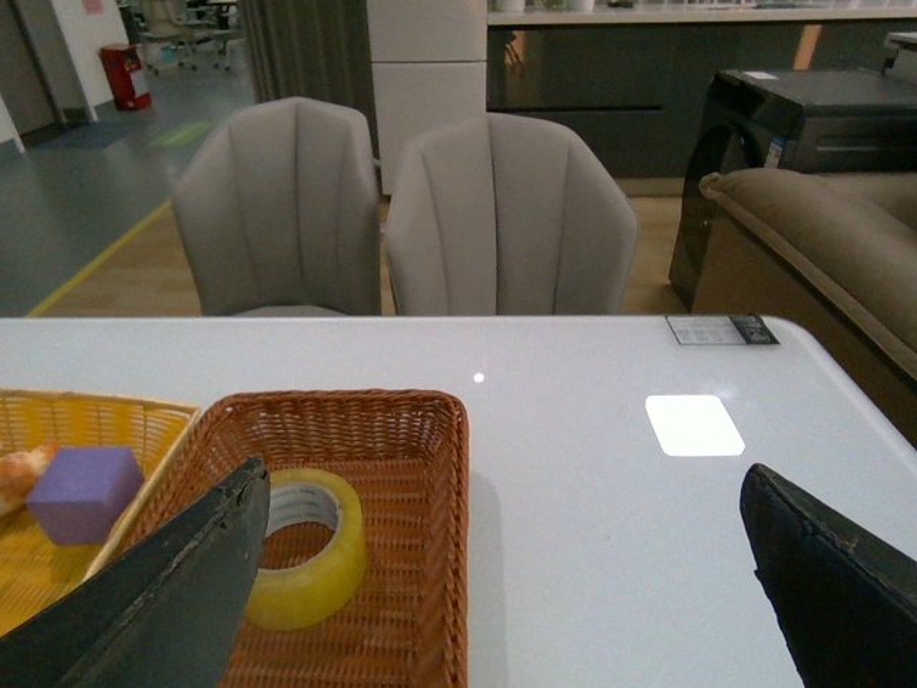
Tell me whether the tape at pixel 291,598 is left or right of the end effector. For the tape at pixel 291,598, it's left.
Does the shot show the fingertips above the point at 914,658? Yes.
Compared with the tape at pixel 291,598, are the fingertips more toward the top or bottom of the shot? The fingertips are closer to the top edge than the tape at pixel 291,598.
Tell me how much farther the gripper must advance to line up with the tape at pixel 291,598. About 177 mm along the axis.
